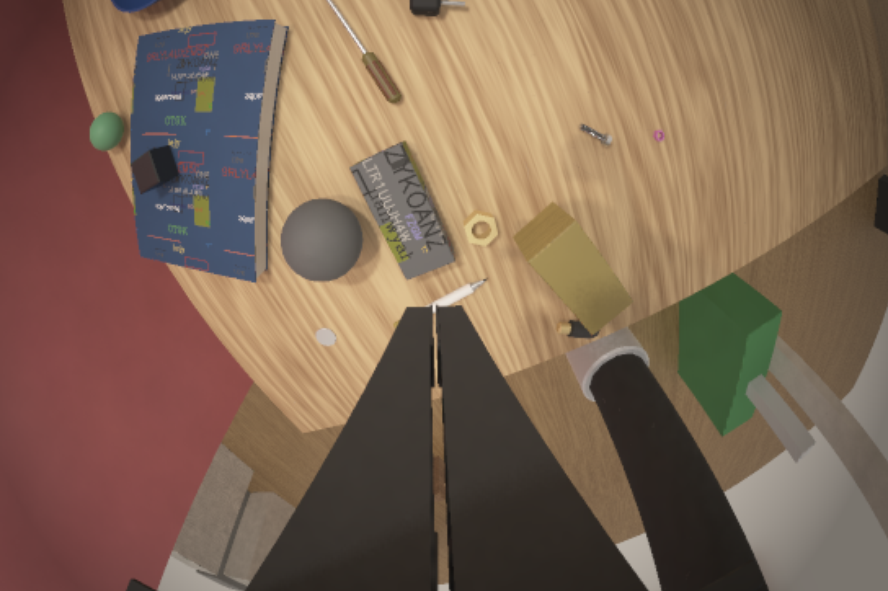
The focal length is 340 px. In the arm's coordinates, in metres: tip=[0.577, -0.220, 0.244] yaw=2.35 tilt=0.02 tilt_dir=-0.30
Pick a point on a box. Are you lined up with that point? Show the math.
Box: at (404, 209)
Going straight down, the gripper lands at: (434, 186)
Offset right in the picture ≈ -0.023 m
Offset up in the picture ≈ -0.011 m
Picture right, in the arm's axes = (cos(yaw), sin(yaw)) = (cos(2.35), sin(2.35)) = (-0.703, 0.711)
Picture up, in the arm's axes = (-sin(yaw), cos(yaw)) = (-0.711, -0.703)
Move = offset right × picture right + offset up × picture up = -0.023 × (-0.703, 0.711) + (-0.011) × (-0.711, -0.703) = (0.024, -0.009) m
Target = tip + move = (0.577, -0.220) + (0.024, -0.009) = (0.601, -0.229) m
Distance to move = √(0.024² + (-0.009)²) = 0.026 m
Lined up (within 0.02 m)? 0.026 ≥ 0.02, so no
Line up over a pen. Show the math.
Pen: at (452, 296)
Going straight down, the gripper lands at: (434, 186)
Offset right in the picture ≈ 0.015 m
Offset up in the picture ≈ -0.099 m
Picture right, in the arm's axes = (cos(yaw), sin(yaw)) = (cos(2.35), sin(2.35)) = (-0.703, 0.711)
Picture up, in the arm's axes = (-sin(yaw), cos(yaw)) = (-0.711, -0.703)
Move = offset right × picture right + offset up × picture up = 0.015 × (-0.703, 0.711) + (-0.099) × (-0.711, -0.703) = (0.060, 0.080) m
Target = tip + move = (0.577, -0.220) + (0.060, 0.080) = (0.637, -0.140) m
Distance to move = √(0.060² + 0.080²) = 0.100 m
Lined up already (within 0.02 m)? 0.100 ≥ 0.02, so no
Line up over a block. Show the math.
Block: at (572, 266)
Going straight down, the gripper lands at: (434, 186)
Offset right in the picture ≈ 0.104 m
Offset up in the picture ≈ -0.049 m
Picture right, in the arm's axes = (cos(yaw), sin(yaw)) = (cos(2.35), sin(2.35)) = (-0.703, 0.711)
Picture up, in the arm's axes = (-sin(yaw), cos(yaw)) = (-0.711, -0.703)
Move = offset right × picture right + offset up × picture up = 0.104 × (-0.703, 0.711) + (-0.049) × (-0.711, -0.703) = (-0.038, 0.108) m
Target = tip + move = (0.577, -0.220) + (-0.038, 0.108) = (0.539, -0.112) m
Distance to move = √((-0.038)² + 0.108²) = 0.114 m
Lined up already (within 0.02 m)? 0.114 ≥ 0.02, so no
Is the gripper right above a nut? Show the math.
Nut: at (480, 235)
Going straight down, the gripper lands at: (434, 186)
Offset right in the picture ≈ 0.039 m
Offset up in the picture ≈ -0.043 m
Picture right, in the arm's axes = (cos(yaw), sin(yaw)) = (cos(2.35), sin(2.35)) = (-0.703, 0.711)
Picture up, in the arm's axes = (-sin(yaw), cos(yaw)) = (-0.711, -0.703)
Move = offset right × picture right + offset up × picture up = 0.039 × (-0.703, 0.711) + (-0.043) × (-0.711, -0.703) = (0.003, 0.058) m
Target = tip + move = (0.577, -0.220) + (0.003, 0.058) = (0.580, -0.162) m
Distance to move = √(0.003² + 0.058²) = 0.058 m
Lined up (within 0.02 m)? 0.058 ≥ 0.02, so no
